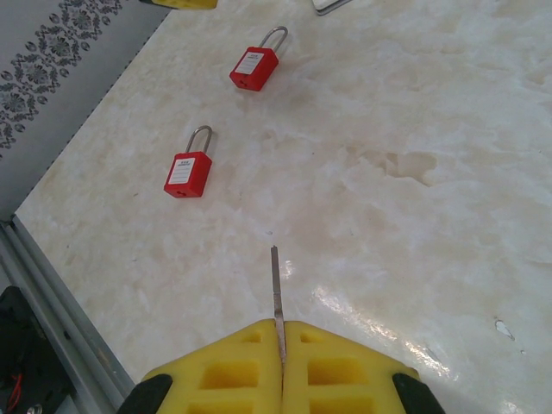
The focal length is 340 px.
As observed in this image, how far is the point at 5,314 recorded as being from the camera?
40.5cm

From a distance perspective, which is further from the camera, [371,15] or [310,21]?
[310,21]

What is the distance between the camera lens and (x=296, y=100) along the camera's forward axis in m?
0.354

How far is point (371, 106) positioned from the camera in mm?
308

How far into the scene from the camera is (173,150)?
412 mm

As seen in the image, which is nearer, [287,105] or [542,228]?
[542,228]

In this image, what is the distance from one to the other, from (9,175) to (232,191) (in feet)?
1.560

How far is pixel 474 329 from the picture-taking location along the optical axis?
7.99 inches

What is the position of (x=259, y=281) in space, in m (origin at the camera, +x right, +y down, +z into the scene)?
(-0.014, 0.059, 0.283)

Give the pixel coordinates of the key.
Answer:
(276, 285)

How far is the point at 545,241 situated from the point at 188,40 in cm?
51.2

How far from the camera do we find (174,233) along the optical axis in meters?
0.351

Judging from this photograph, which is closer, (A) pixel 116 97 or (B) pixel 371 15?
(B) pixel 371 15

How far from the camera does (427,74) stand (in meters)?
0.295

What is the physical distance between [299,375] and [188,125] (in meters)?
0.399

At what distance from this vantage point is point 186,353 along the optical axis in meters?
0.285

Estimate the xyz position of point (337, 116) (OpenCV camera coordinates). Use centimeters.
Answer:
(5.8, -8.9, 32.0)

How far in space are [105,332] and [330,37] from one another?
1.278 ft
